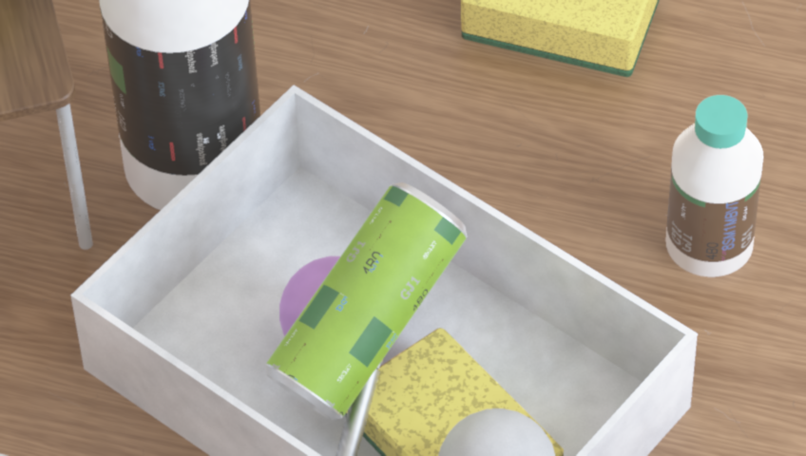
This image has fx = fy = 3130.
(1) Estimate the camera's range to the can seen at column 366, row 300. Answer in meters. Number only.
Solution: 1.76
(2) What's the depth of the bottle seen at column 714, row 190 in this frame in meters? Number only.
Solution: 1.83
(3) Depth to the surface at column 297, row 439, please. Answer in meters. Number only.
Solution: 1.83
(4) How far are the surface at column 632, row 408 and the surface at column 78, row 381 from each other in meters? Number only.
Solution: 0.34
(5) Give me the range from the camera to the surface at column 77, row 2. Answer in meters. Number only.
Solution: 2.04
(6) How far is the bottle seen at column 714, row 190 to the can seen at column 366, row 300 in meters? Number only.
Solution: 0.22
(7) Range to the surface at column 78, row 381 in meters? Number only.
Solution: 1.86
